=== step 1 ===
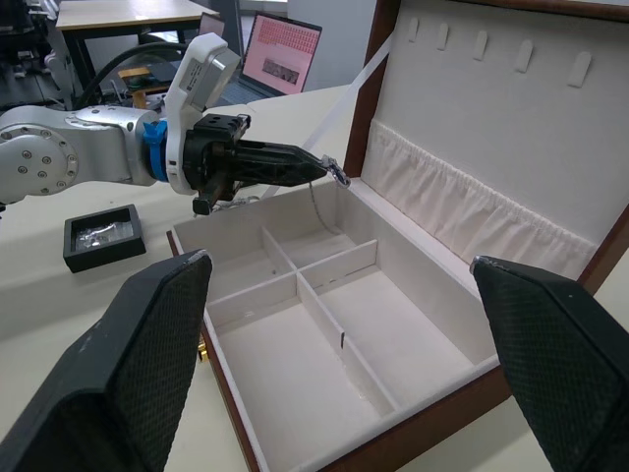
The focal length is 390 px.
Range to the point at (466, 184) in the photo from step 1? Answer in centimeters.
27.0 cm
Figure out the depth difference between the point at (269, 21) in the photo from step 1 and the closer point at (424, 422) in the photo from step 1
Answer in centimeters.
93.8 cm
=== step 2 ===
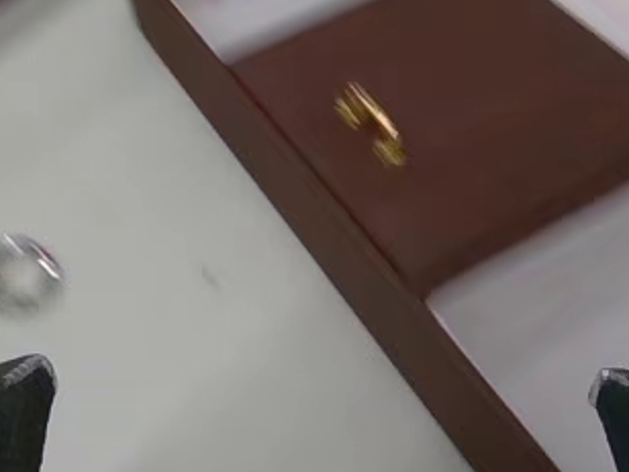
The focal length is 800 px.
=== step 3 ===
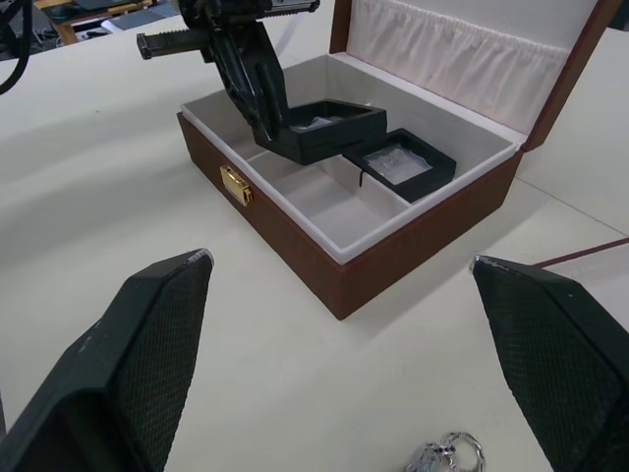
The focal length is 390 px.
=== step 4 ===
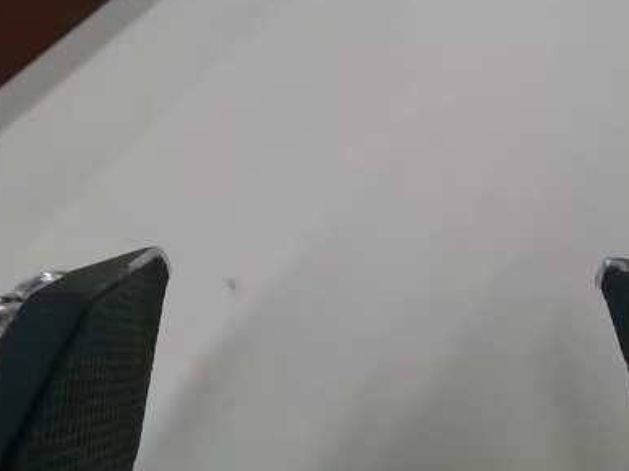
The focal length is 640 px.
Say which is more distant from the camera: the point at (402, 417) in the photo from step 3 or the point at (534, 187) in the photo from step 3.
The point at (534, 187) in the photo from step 3
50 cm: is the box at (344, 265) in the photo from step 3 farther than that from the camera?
No
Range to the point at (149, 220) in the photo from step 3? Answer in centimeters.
31.7 cm
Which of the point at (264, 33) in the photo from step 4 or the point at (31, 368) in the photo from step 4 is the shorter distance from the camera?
The point at (31, 368) in the photo from step 4
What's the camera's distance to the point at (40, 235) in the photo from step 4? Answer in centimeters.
18.7 cm
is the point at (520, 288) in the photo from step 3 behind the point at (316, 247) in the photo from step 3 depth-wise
No
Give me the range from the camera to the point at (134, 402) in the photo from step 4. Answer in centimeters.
8.8 cm
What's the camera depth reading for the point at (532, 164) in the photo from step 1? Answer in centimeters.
22.8 cm
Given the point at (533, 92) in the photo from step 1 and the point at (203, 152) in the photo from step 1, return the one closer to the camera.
The point at (533, 92) in the photo from step 1
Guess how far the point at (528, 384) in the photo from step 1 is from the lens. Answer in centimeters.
8.0 cm
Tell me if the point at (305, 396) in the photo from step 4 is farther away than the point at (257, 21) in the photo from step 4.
No
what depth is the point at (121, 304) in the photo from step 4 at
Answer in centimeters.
8.2 cm
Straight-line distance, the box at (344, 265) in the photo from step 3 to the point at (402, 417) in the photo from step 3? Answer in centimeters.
8.7 cm
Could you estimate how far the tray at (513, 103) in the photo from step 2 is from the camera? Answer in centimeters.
18.4 cm
